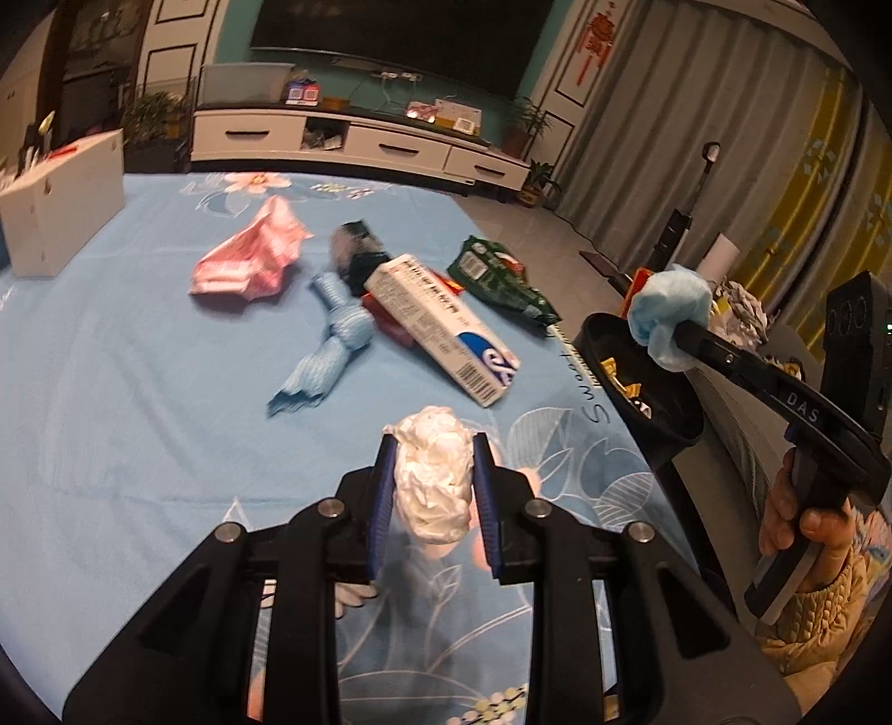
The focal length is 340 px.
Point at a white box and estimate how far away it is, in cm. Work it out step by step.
Pixel: (441, 323)
Edges: (383, 264), (506, 389)
Size in the image = sqrt((506 - 383)^2 + (389 - 264)^2) = 175 px
Real size ≈ 13.2 cm
Depth = focal length * real size / size in the image = 340 * 13.2 / 175 = 25.6 cm
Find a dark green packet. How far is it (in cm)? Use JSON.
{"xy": [488, 270], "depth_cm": 35.1}
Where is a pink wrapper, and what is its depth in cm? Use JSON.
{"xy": [249, 262], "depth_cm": 24.0}
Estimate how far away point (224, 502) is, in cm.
15.2
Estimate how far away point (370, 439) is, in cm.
21.4
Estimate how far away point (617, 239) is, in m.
2.084
